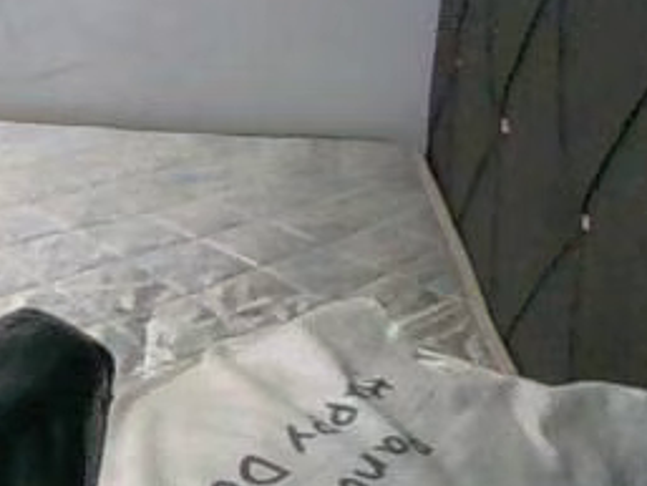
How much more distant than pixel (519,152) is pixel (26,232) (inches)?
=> Around 6.9 inches, I think.
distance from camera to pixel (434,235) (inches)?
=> Pixel (434,235) sits about 44.8 inches away.
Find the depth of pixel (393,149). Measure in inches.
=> Its depth is about 54.2 inches.
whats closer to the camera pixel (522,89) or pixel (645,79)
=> Going with pixel (645,79).
